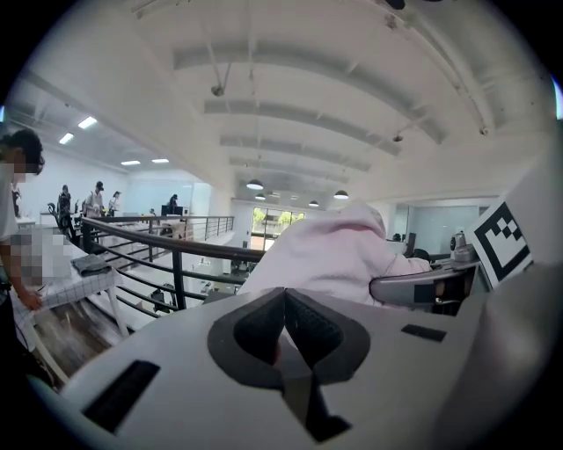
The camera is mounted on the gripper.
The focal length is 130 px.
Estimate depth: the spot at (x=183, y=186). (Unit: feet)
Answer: 14.0 feet
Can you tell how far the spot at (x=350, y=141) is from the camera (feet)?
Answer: 10.7 feet
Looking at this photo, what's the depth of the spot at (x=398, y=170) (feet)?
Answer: 11.3 feet
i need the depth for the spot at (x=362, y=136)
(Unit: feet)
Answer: 9.5 feet
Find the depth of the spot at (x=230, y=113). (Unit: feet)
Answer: 8.0 feet
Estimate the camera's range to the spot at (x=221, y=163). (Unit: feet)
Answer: 14.2 feet
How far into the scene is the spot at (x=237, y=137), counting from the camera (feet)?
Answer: 12.4 feet
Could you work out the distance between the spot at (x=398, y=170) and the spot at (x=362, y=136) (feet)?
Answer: 6.2 feet
